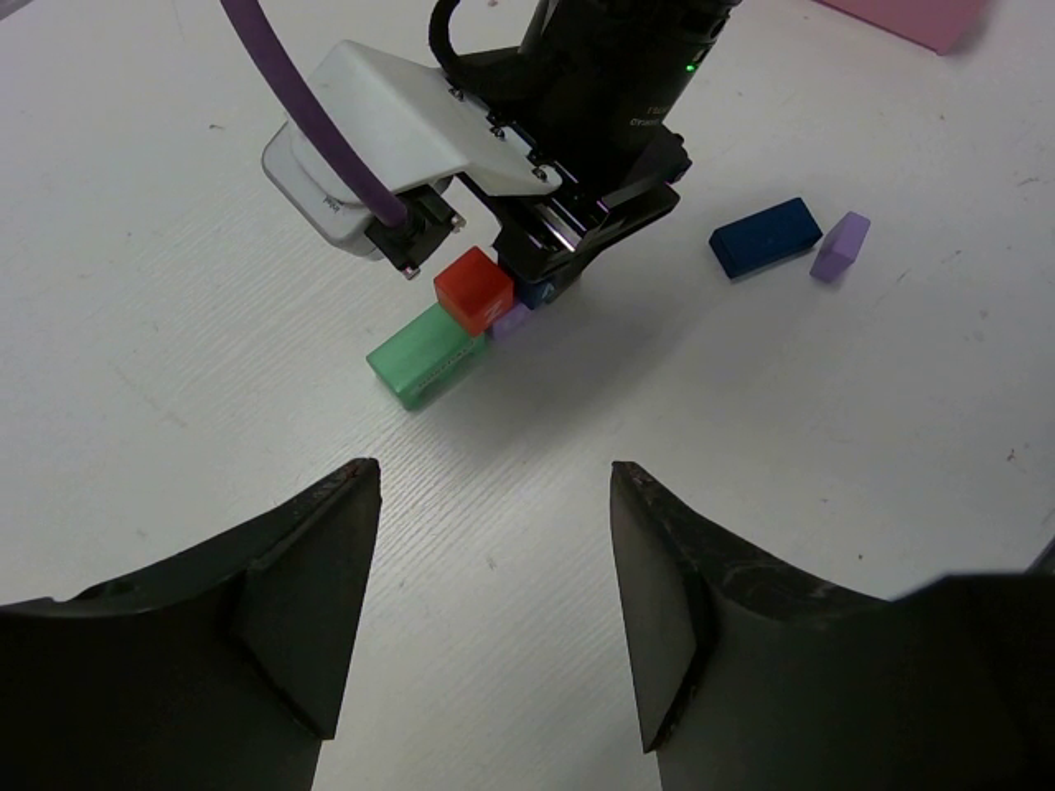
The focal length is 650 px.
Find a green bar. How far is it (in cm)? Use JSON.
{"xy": [422, 358], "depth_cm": 34.9}
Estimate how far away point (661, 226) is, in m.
0.402
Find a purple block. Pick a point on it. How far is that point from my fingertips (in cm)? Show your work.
Where the fingertips would meet: at (491, 474), depth ≈ 14.9 cm
Purple block: at (841, 248), depth ≈ 36.7 cm
Forward = object depth - fingertip depth = 36.7 - 14.9 = 21.8 cm
Right of the fingertips ≈ 19.2 cm
Down from the fingertips ≈ -10.5 cm
Straight-line distance = sqrt(forward^2 + right^2 + down^2) = sqrt(21.8^2 + 19.2^2 + (-10.5)^2) = 30.9 cm
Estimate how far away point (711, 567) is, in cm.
8.4
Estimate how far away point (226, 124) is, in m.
0.418
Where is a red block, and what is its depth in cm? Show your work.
Position in the image: (473, 289)
Opposite edges: (452, 265), (499, 318)
Span in pixels = sqrt((499 - 452)^2 + (318 - 265)^2) = 71 px
True span ≈ 3.6 cm
Depth = focal length * true span / span in pixels = 650 * 3.6 / 71 = 33.0 cm
